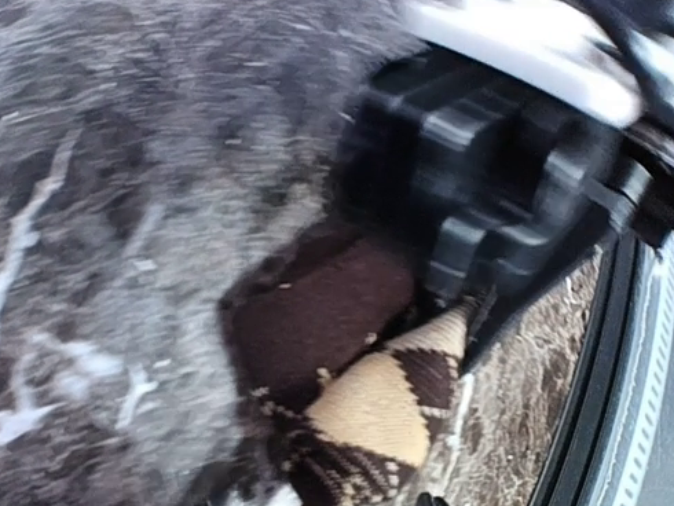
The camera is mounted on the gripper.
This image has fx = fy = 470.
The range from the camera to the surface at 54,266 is 0.114 meters.
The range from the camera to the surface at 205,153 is 0.145 meters.
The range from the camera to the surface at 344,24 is 0.191 meters.
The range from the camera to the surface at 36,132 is 0.118 meters.
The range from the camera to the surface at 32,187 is 0.115 meters.
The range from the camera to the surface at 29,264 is 0.111 meters.
